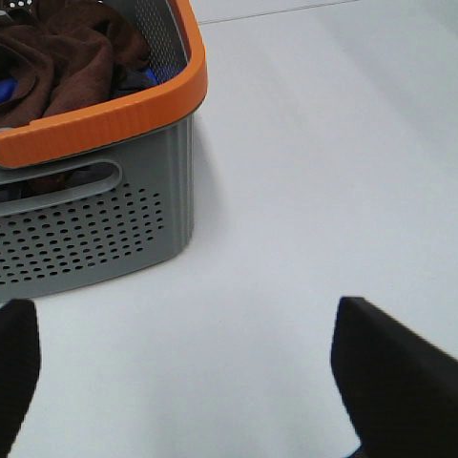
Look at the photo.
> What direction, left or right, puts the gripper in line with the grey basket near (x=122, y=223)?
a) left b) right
a
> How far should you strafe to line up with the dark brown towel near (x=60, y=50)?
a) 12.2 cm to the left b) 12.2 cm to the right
a
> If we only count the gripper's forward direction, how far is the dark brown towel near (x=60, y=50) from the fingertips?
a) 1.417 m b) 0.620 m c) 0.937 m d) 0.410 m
d
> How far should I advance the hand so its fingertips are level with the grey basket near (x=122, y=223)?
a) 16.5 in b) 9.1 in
b
